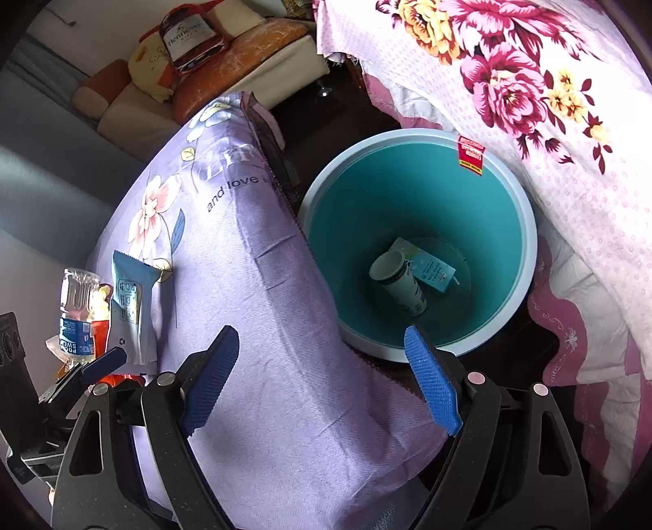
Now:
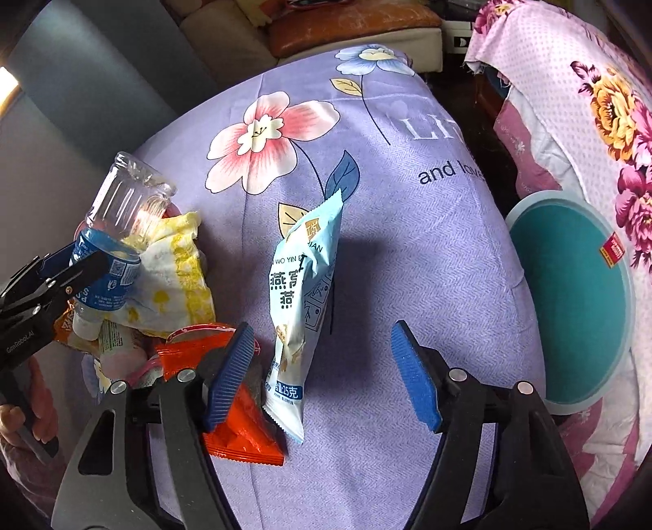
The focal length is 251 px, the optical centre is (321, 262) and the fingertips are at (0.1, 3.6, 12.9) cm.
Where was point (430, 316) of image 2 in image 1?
[215, 299]
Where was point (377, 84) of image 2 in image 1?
[202, 143]
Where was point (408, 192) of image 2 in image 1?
[203, 222]
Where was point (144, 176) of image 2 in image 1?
[83, 277]
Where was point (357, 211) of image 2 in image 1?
[182, 249]
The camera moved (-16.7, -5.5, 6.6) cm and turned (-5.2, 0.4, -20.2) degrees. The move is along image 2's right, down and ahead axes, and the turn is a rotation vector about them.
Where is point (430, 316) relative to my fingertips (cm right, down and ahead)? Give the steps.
Match in image 1: (215, 299)
Lens distortion: too large to triangulate
Depth ≈ 14.2 cm
Right of the camera ≈ 6.7 cm
Down from the camera ≈ 3.3 cm
Offset = (right, down, depth) − fingertips = (6.7, 3.3, 14.2) − (0.1, 3.6, 12.9) = (6.6, -0.3, 1.3) cm
Between the fingers? no
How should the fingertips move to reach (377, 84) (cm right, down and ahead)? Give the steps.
Match in image 1: (202, 143)
Lens distortion: too large to triangulate
Depth ≈ 23.0 cm
Right of the camera ≈ 6.3 cm
Down from the camera ≈ -20.4 cm
Offset = (right, down, depth) − fingertips = (6.3, -20.4, 23.0) − (0.1, 3.6, 12.9) = (6.2, -24.0, 10.1) cm
Between the fingers? no
